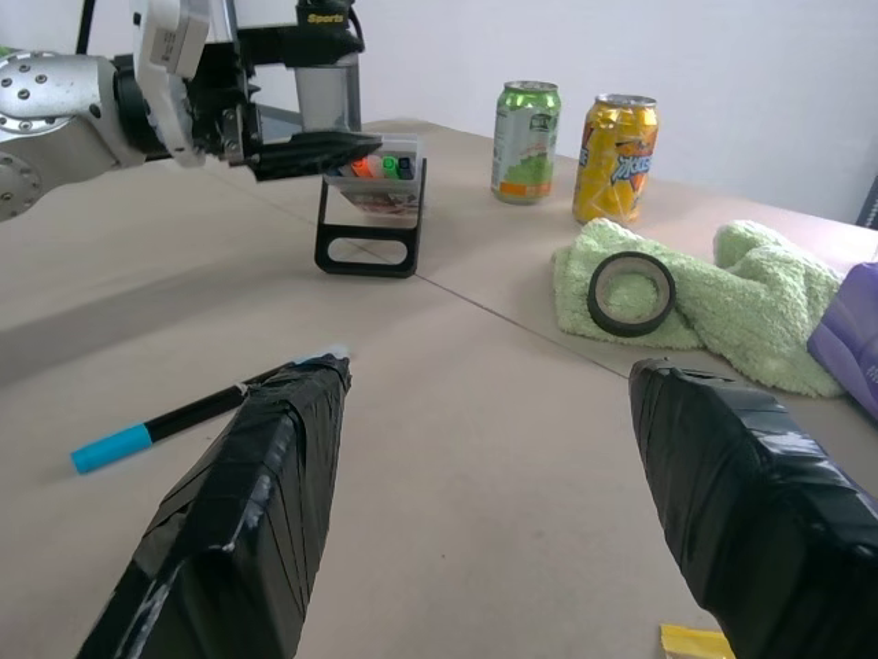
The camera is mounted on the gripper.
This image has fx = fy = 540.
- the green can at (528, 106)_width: 2.3 inches.
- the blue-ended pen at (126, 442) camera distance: 9.6 inches.
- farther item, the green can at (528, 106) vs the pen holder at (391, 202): The green can.
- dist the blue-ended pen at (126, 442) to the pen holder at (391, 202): 9.8 inches.
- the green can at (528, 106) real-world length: 4.4 inches.
